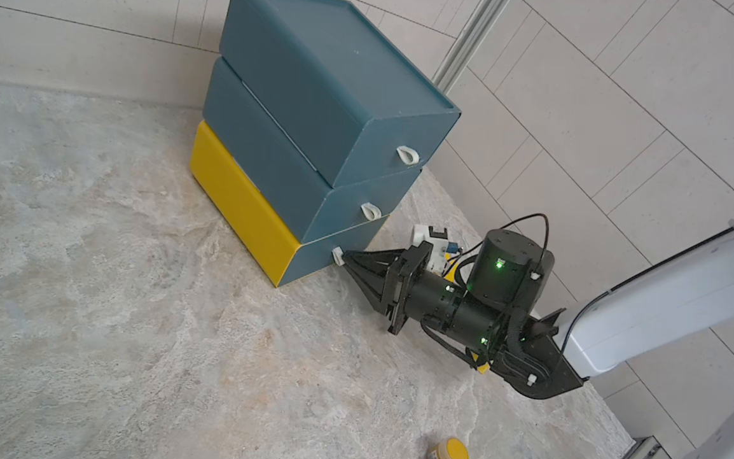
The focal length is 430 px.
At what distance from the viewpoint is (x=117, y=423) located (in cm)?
30.5

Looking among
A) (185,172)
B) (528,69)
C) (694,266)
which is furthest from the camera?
(528,69)

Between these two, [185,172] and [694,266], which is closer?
[694,266]

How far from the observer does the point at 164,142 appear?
0.547m

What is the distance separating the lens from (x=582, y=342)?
1.383ft

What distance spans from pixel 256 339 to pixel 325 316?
0.095 metres

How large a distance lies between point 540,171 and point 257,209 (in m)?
0.547

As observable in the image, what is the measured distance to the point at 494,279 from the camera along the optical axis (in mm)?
447

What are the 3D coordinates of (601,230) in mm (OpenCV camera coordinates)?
(381, 7, 746)

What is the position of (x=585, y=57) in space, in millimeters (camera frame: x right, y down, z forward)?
(344, -249, 759)

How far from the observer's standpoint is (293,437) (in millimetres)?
375

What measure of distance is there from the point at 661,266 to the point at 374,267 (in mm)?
273

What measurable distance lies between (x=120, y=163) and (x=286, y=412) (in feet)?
1.083

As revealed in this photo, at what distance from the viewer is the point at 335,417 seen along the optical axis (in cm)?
41.2

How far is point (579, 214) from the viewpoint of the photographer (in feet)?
2.520

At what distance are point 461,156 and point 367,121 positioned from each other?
1.871 feet

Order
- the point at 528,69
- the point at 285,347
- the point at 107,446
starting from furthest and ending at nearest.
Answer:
the point at 528,69, the point at 285,347, the point at 107,446

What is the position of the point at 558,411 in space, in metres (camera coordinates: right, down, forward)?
(0.271, 0.246, 0.607)

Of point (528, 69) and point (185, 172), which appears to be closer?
point (185, 172)

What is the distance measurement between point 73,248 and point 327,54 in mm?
293

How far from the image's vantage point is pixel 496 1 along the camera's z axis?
0.843m

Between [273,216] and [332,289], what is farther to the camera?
[332,289]

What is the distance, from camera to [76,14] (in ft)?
1.606
